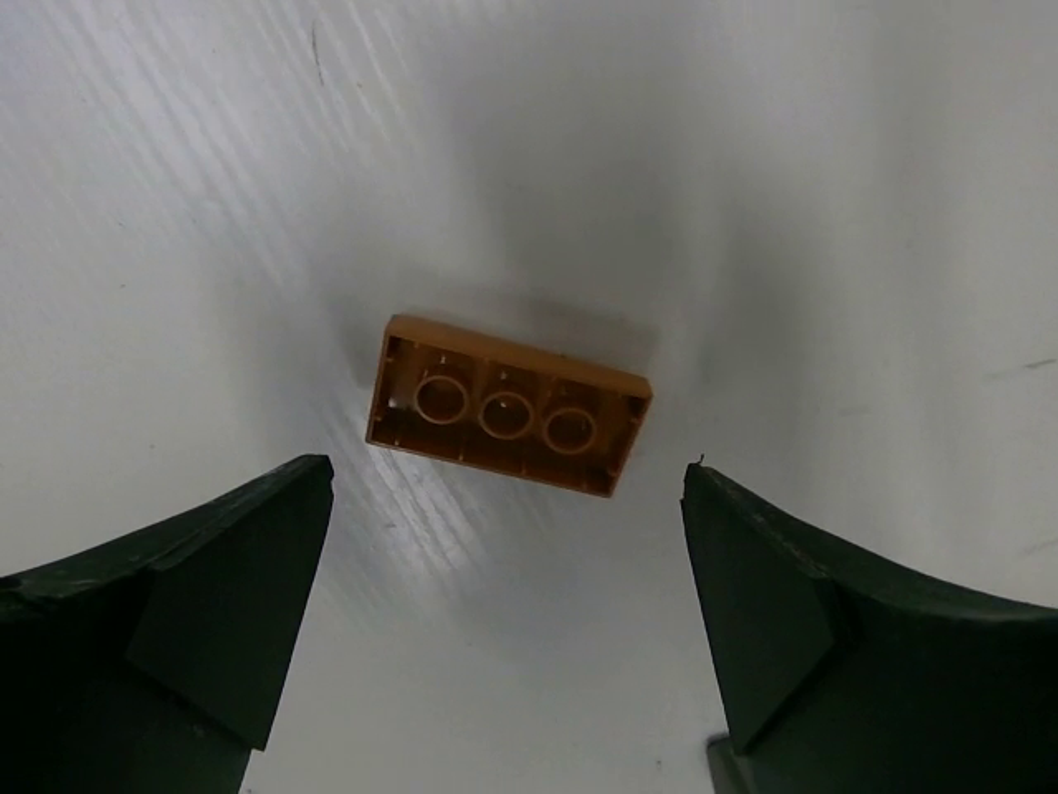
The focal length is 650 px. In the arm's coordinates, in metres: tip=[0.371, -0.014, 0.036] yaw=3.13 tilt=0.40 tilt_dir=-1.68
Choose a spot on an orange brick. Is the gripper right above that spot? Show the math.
Orange brick: at (505, 407)
Spot straight below the gripper: (502, 441)
Error right in the picture ≈ 0.000 m
Error up in the picture ≈ 0.008 m
Picture right, in the arm's axes = (cos(yaw), sin(yaw)) = (cos(3.13), sin(3.13)) = (-1.000, 0.012)
Picture up, in the arm's axes = (-sin(yaw), cos(yaw)) = (-0.012, -1.000)
Move = error right * picture right + error up * picture up = 0.000 * (-1.000, 0.012) + 0.008 * (-0.012, -1.000) = (0.000, -0.008) m
Target = tip + move = (0.371, -0.014) + (0.000, -0.008) = (0.371, -0.022) m
Length of the move = sqrt(0.000^2 + (-0.008)^2) = 0.008 m
Lined up (within 0.02 m)? 0.008 < 0.02, so yes
